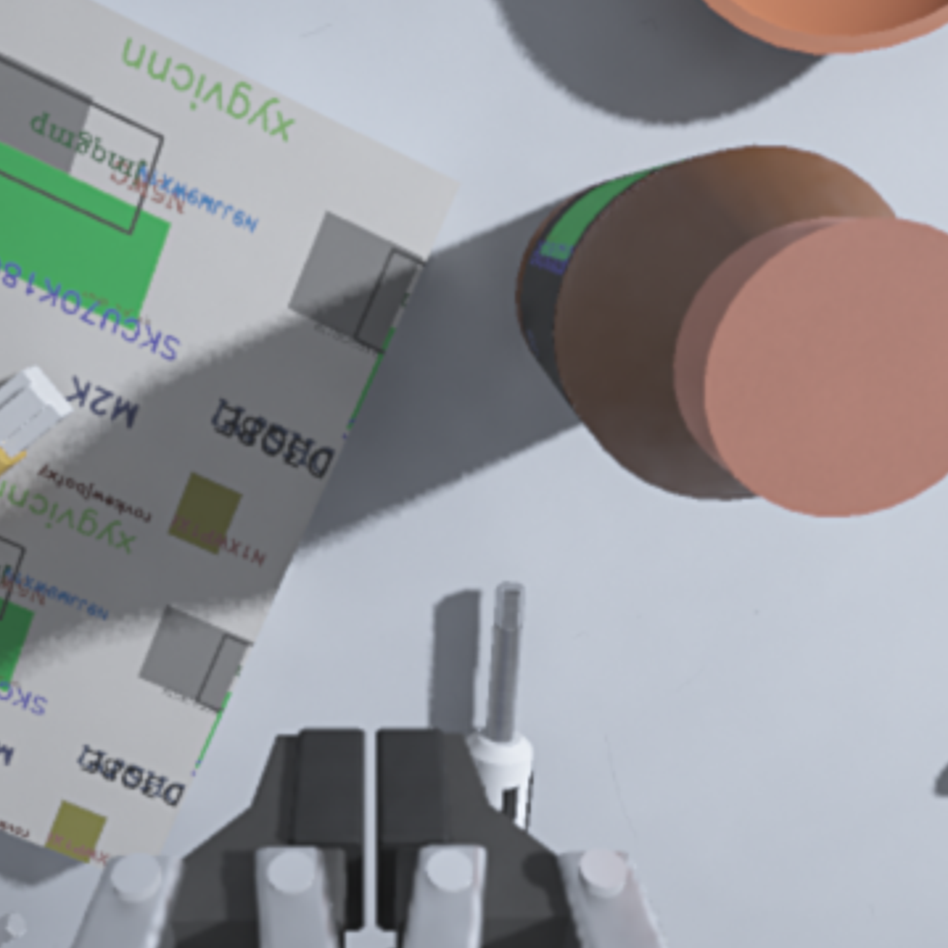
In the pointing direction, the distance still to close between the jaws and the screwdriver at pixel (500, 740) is 8.7 centimeters.
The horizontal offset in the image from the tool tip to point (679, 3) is 6.5 centimeters right.
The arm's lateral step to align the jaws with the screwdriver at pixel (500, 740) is 3.2 centimeters right.
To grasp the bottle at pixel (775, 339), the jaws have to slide right.
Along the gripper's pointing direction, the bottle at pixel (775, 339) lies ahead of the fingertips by 1.1 centimeters.
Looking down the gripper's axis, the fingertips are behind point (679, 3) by 14.5 centimeters.
